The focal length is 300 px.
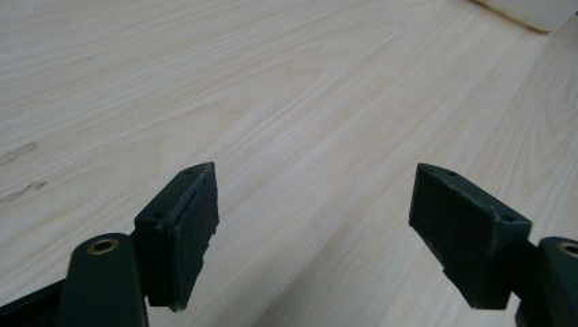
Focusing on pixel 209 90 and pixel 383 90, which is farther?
pixel 383 90

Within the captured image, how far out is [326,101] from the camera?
0.709 feet

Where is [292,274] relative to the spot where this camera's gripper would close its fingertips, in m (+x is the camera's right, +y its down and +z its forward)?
(-0.008, 0.044, 0.025)

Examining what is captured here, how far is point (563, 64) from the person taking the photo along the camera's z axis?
0.309 meters

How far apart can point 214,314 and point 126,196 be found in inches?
2.88

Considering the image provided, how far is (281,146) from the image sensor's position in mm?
184

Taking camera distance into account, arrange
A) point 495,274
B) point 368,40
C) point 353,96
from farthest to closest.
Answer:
point 368,40, point 353,96, point 495,274

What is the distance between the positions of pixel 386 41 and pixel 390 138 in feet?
0.423

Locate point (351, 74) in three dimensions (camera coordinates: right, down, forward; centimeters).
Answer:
(5.0, -7.3, 24.1)

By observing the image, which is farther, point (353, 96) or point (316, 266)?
point (353, 96)

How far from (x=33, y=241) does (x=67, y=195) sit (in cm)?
2.4

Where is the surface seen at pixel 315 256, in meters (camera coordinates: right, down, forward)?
(0.013, 0.046, 0.145)

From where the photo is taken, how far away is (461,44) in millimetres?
303

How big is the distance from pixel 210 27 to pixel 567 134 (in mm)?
305

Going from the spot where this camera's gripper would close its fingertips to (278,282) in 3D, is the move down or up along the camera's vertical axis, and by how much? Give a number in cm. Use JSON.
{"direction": "down", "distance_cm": 4.7}

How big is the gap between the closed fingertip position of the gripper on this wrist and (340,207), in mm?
57

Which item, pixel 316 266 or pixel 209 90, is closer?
pixel 316 266

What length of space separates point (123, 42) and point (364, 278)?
0.758ft

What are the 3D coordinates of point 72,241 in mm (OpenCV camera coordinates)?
(-97, 35, 132)

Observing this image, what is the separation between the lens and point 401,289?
14.2 centimetres

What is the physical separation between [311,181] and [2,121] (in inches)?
6.92

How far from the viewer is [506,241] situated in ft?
0.218

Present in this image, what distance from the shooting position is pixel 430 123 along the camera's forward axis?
0.720ft

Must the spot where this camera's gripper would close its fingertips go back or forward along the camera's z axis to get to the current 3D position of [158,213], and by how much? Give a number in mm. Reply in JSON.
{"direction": "back", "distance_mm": 46}

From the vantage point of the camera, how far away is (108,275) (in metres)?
0.056

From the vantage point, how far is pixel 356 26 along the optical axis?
290mm

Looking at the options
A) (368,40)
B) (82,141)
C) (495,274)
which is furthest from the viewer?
(368,40)
